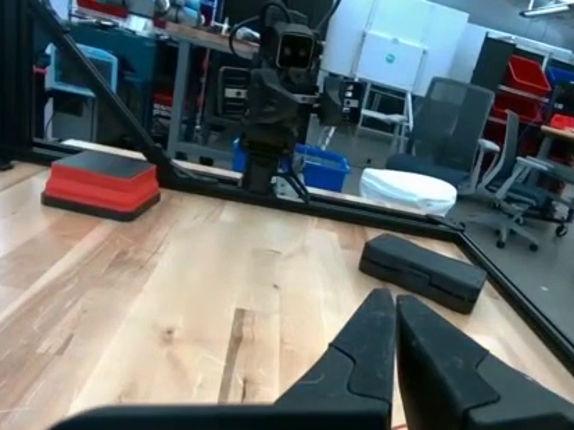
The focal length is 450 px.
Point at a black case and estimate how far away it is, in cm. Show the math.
Location: (401, 264)
Opposite edges: (365, 246), (478, 294)
Apparent size = √((478 - 365)² + (294 - 246)²) = 123 px
Real size ≈ 15.5 cm
Depth = focal length × real size / apparent size = 450 × 15.5 / 123 = 56.7 cm
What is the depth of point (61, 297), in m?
0.390
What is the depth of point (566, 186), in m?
3.968
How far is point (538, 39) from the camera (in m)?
5.026
